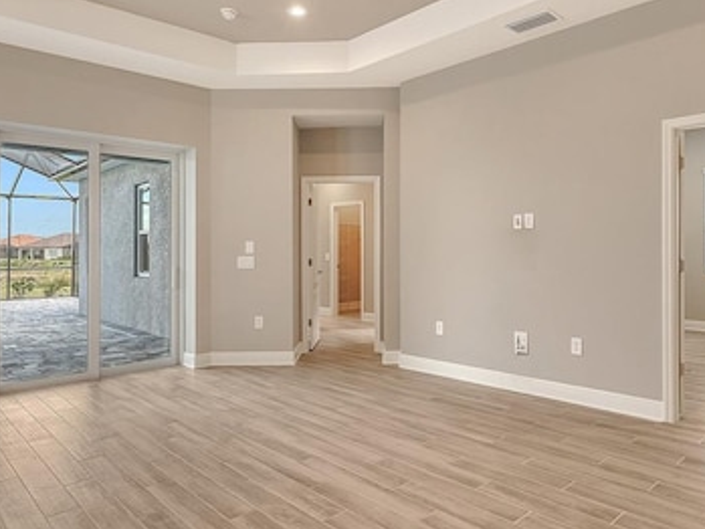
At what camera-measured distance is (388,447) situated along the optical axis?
3.23 m

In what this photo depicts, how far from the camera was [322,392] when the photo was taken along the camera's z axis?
4.52m

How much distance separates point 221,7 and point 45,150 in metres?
2.17

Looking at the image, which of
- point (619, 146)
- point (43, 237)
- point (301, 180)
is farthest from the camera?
point (301, 180)

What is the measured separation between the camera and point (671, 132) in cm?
346

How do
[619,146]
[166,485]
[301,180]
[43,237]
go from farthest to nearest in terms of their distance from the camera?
[301,180]
[43,237]
[619,146]
[166,485]

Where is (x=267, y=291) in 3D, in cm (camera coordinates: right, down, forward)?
(-89, 28, 561)

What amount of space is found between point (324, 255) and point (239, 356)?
4.14 metres

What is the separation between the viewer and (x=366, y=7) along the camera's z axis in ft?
14.0

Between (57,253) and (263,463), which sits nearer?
(263,463)

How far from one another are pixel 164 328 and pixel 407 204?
3.01 metres

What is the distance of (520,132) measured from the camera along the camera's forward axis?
4.33 metres

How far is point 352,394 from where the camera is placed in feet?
14.6

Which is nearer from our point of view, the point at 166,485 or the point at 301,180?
the point at 166,485

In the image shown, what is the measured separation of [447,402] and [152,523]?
7.94 feet

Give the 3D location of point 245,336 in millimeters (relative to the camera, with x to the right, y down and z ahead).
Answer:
(-1126, 759, 5615)

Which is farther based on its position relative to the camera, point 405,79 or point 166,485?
point 405,79

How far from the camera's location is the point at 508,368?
4.49 m

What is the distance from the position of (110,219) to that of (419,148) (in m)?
3.22

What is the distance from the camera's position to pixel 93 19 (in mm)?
4271

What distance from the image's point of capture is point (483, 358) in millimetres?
4686

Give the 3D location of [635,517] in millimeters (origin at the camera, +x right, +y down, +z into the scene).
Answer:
(1284, 1142, 2305)

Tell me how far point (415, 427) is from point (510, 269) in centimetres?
169
